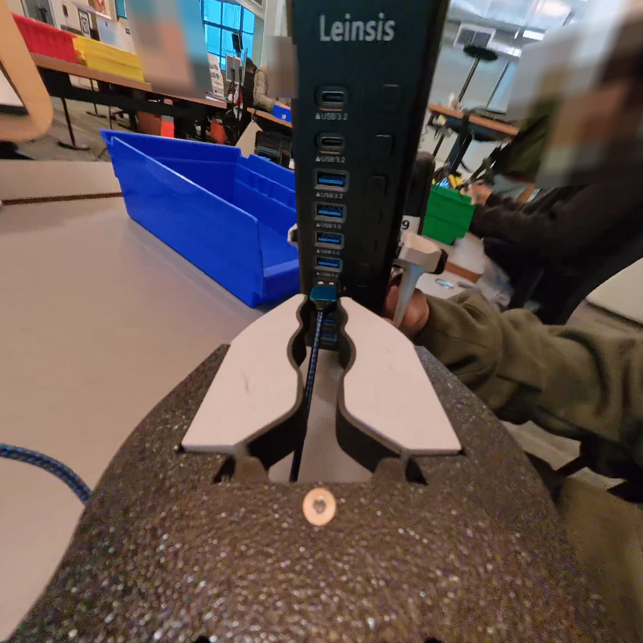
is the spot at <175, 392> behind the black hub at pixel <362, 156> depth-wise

No

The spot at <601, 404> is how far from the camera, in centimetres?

25.1 centimetres

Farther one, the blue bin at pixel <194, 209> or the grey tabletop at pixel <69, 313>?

The blue bin

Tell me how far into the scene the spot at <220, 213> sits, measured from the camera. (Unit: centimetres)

25.4 centimetres

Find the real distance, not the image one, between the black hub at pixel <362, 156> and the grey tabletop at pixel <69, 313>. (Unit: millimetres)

267 millimetres

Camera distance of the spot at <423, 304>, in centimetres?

22.2 centimetres

